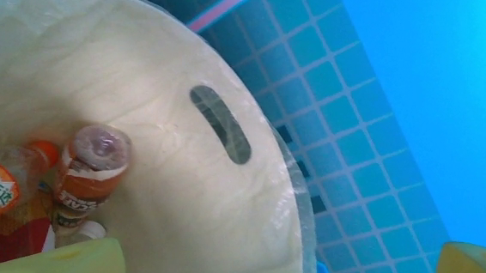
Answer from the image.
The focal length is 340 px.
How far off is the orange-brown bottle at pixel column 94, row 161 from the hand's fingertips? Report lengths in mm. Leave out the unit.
276
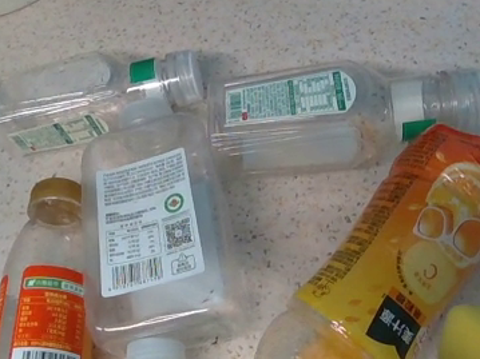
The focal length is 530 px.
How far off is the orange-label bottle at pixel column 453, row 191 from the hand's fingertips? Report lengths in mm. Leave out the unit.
208
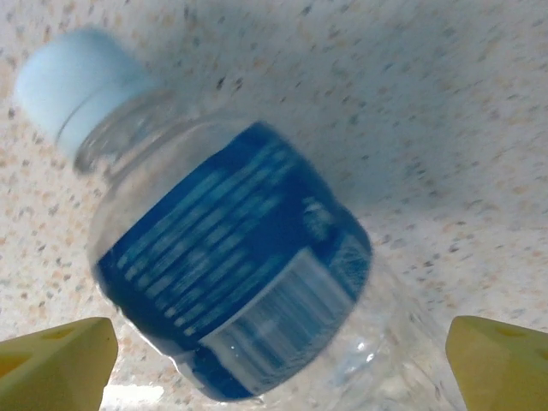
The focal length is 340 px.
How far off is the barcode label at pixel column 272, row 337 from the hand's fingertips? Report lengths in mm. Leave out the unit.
25
